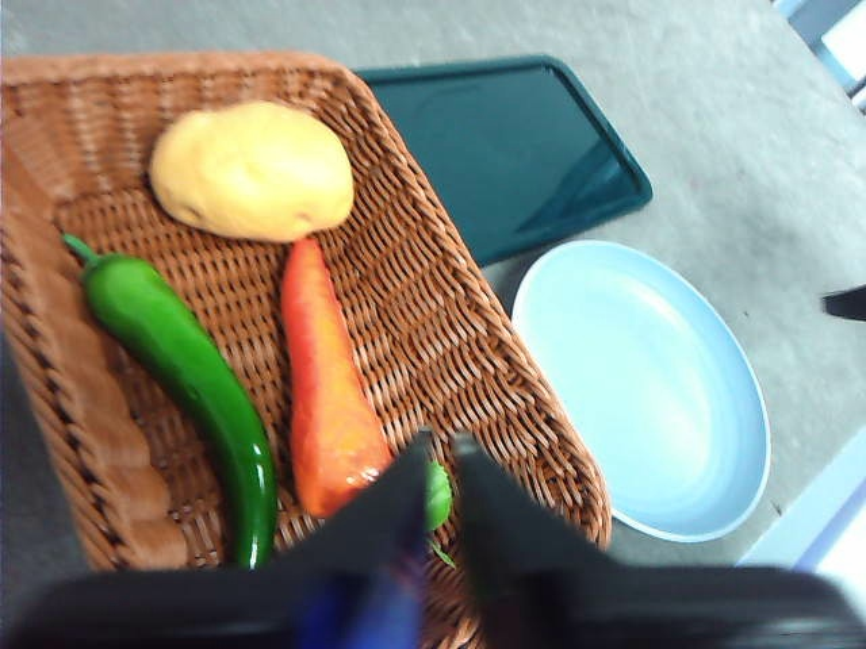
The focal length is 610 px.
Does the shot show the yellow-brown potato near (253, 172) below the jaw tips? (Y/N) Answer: N
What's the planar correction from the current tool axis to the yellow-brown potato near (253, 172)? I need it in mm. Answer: 85 mm left / 39 mm up
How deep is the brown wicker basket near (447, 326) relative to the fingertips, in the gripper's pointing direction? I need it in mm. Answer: around 179 mm
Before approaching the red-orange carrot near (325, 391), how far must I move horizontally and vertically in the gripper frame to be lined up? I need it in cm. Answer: 5.1 cm left / 4.9 cm down
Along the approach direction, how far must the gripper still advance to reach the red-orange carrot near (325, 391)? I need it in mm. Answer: around 126 mm
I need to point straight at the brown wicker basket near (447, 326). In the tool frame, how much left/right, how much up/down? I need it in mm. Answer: 2 mm right / 39 mm down
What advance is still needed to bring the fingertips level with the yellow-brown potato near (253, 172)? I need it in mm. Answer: around 169 mm
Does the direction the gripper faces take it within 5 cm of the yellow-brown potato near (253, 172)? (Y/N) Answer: N
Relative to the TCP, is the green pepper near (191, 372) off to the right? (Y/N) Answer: N
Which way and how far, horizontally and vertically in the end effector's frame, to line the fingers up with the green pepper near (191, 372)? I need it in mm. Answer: 102 mm left / 34 mm down
